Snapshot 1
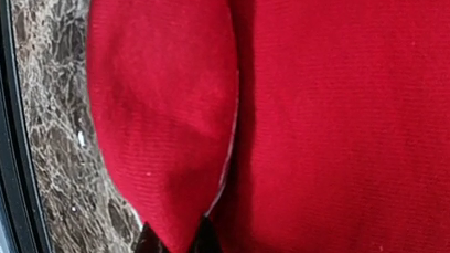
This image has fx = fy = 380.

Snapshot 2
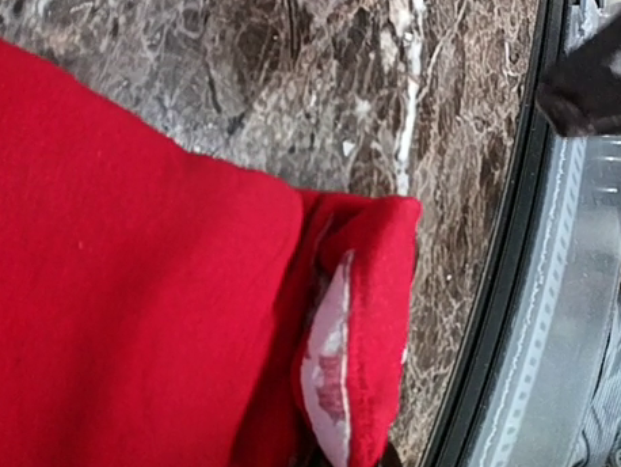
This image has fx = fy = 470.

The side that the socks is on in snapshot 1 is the right.
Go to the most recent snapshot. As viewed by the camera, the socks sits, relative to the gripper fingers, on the left.
